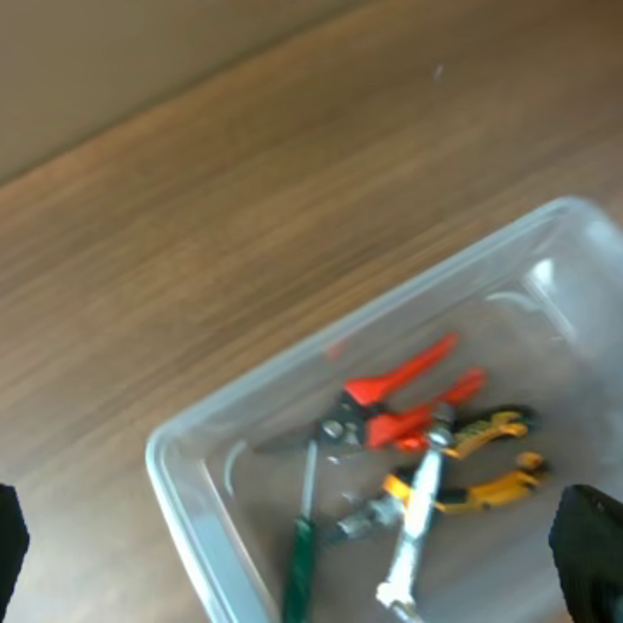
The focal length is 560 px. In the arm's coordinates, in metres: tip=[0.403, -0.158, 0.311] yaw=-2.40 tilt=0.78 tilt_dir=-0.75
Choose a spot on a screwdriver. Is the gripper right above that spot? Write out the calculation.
Screwdriver: pixel (301, 568)
Where the gripper would land: (323, 503)
Error right in the picture: about -0.015 m
Error up in the picture: about -0.042 m
Picture right, in the arm's axes = (cos(yaw), sin(yaw)) = (cos(-2.40), sin(-2.40)) = (-0.737, -0.675)
Picture up, in the arm's axes = (-sin(yaw), cos(yaw)) = (0.675, -0.737)
Move = error right * picture right + error up * picture up = -0.015 * (-0.737, -0.675) + (-0.042) * (0.675, -0.737) = (-0.017, 0.041) m
New position = tip + move = (0.403, -0.158) + (-0.017, 0.041) = (0.386, -0.117) m
Length of the move = sqrt((-0.017)^2 + 0.041^2) = 0.044 m
Lined up (within 0.02 m)? 0.044 >= 0.02, so no
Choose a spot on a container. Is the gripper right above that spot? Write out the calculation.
Container: pixel (594, 346)
Where the gripper would land: (323, 503)
Error right in the picture: about 0.204 m
Error up in the picture: about 0.113 m
Picture right, in the arm's axes = (cos(yaw), sin(yaw)) = (cos(-2.40), sin(-2.40)) = (-0.737, -0.675)
Picture up, in the arm's axes = (-sin(yaw), cos(yaw)) = (0.675, -0.737)
Move = error right * picture right + error up * picture up = 0.204 * (-0.737, -0.675) + 0.113 * (0.675, -0.737) = (-0.074, -0.221) m
New position = tip + move = (0.403, -0.158) + (-0.074, -0.221) = (0.329, -0.379) m
Length of the move = sqrt((-0.074)^2 + (-0.221)^2) = 0.233 m
Lined up (within 0.02 m)? 0.233 >= 0.02, so no
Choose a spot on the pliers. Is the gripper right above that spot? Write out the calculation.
Pliers: pixel (359, 424)
Where the gripper would land: (323, 503)
Error right in the picture: about 0.025 m
Error up in the picture: about 0.054 m
Picture right, in the arm's axes = (cos(yaw), sin(yaw)) = (cos(-2.40), sin(-2.40)) = (-0.737, -0.675)
Picture up, in the arm's axes = (-sin(yaw), cos(yaw)) = (0.675, -0.737)
Move = error right * picture right + error up * picture up = 0.025 * (-0.737, -0.675) + 0.054 * (0.675, -0.737) = (0.018, -0.057) m
New position = tip + move = (0.403, -0.158) + (0.018, -0.057) = (0.421, -0.215) m
Length of the move = sqrt(0.018^2 + (-0.057)^2) = 0.060 m
Lined up (within 0.02 m)? 0.060 >= 0.02, so no
